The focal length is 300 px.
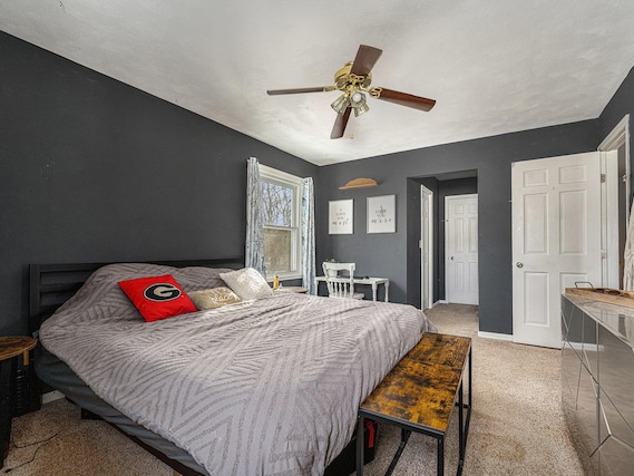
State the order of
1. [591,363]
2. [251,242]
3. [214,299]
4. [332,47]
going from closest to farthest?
[591,363], [332,47], [214,299], [251,242]

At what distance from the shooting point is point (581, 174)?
10.9 feet

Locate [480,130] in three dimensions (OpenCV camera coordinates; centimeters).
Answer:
(208, -136, 378)

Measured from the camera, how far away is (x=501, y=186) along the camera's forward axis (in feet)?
12.8

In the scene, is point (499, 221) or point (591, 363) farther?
point (499, 221)

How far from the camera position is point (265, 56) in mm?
2299

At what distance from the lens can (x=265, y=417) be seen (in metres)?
0.98

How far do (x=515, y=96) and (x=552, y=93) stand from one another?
31 cm

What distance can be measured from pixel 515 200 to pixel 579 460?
2.88m

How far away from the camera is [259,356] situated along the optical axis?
138 cm

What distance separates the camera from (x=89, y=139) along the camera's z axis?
8.26 ft

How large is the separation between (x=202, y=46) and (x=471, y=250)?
5.68m

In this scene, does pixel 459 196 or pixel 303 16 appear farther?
pixel 459 196

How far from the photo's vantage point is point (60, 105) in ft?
7.77

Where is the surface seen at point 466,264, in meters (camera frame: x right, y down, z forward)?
(3.02, 0.54, 6.00)

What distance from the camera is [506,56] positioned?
7.46 ft

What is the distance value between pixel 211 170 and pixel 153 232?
3.29 ft

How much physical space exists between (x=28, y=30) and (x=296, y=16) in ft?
6.13

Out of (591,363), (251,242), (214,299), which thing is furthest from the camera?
(251,242)

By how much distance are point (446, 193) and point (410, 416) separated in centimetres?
577

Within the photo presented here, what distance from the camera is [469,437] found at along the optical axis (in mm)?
1830

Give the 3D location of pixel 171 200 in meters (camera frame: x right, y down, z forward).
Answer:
(-1.50, -0.39, 3.11)

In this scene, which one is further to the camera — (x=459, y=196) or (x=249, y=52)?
(x=459, y=196)
